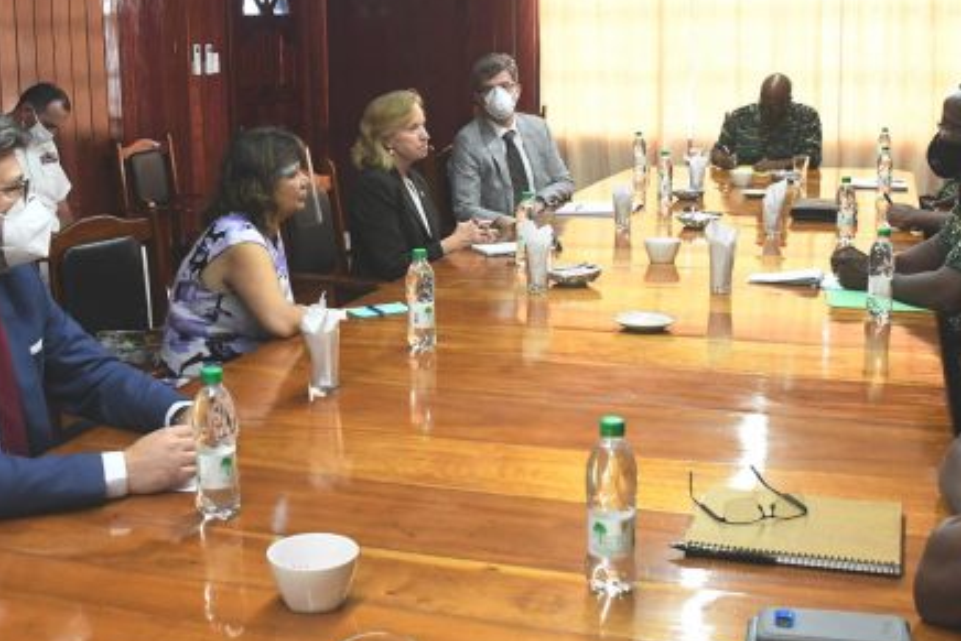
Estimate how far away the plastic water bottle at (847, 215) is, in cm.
424.6
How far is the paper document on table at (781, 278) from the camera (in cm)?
353.1
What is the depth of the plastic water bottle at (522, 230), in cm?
377.6
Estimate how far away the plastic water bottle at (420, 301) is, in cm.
278.3
